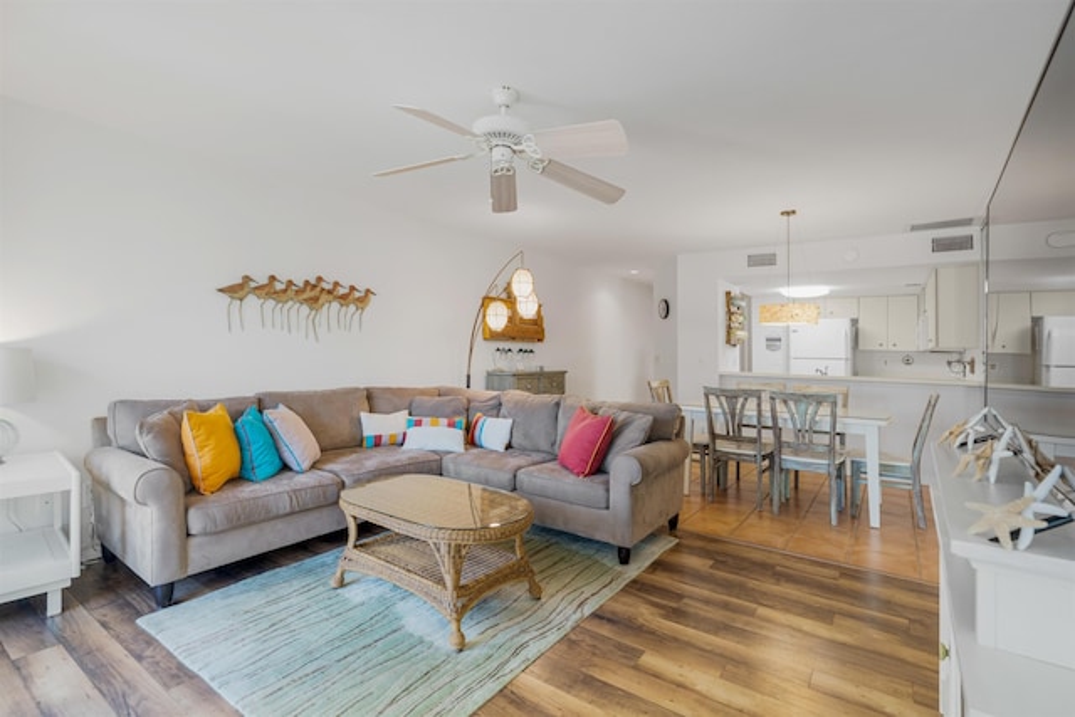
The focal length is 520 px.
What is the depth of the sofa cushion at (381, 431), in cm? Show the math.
Opposite edges: (361, 429), (406, 429)
Actual size ≈ 35.0 cm
Size in the image = 406 − 361 = 45 px
Distance = focal length × actual size / size in the image = 520 × 35.0 / 45 = 404.4 cm
